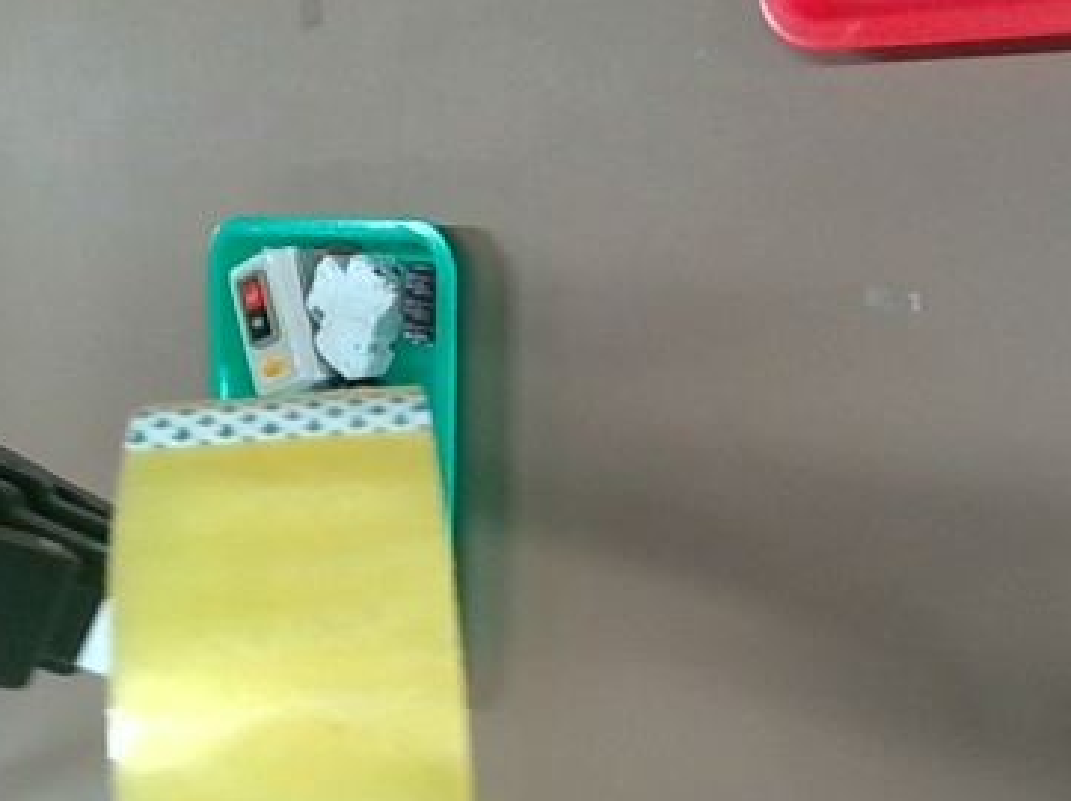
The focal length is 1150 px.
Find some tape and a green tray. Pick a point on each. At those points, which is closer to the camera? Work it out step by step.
Tape: pixel (289, 722), depth ≈ 17.7 cm
Green tray: pixel (229, 375), depth ≈ 91.8 cm
Compare the depths: 17.7 < 91.8
Answer: tape
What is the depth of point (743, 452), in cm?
65.0
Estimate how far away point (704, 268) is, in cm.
64.8
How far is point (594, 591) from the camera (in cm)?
73.7
